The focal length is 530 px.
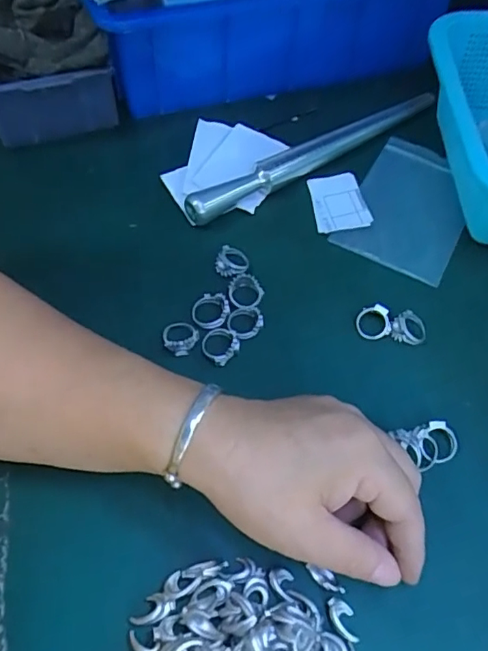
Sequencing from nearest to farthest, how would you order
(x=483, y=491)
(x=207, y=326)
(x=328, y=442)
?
(x=328, y=442)
(x=483, y=491)
(x=207, y=326)

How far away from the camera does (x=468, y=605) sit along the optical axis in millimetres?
257

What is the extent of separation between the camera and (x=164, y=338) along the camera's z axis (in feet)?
1.043

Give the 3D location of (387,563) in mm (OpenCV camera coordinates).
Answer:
(65, 108, 239)

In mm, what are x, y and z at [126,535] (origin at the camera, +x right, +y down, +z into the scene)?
(-58, 104, 262)

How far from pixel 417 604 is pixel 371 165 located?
294mm

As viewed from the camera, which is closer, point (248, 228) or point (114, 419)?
point (114, 419)

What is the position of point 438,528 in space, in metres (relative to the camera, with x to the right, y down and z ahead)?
(0.100, 0.104, 0.271)

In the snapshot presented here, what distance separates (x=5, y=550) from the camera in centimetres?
26.1

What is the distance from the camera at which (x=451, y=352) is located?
32.7 cm

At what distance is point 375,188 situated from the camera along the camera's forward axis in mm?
384

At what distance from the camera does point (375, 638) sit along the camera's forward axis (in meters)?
0.246

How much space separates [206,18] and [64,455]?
0.327 metres

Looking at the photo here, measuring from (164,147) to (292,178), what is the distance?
103 millimetres

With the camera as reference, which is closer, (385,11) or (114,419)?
(114,419)

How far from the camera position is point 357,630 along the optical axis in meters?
0.246

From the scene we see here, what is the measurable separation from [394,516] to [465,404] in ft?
0.365

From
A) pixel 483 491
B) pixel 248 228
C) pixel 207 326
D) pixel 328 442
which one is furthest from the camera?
pixel 248 228

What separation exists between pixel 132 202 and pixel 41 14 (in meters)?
0.183

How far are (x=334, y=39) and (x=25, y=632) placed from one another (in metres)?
0.435

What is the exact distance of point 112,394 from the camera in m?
0.240

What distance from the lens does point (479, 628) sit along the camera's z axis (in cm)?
25.2

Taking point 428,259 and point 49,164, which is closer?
point 428,259
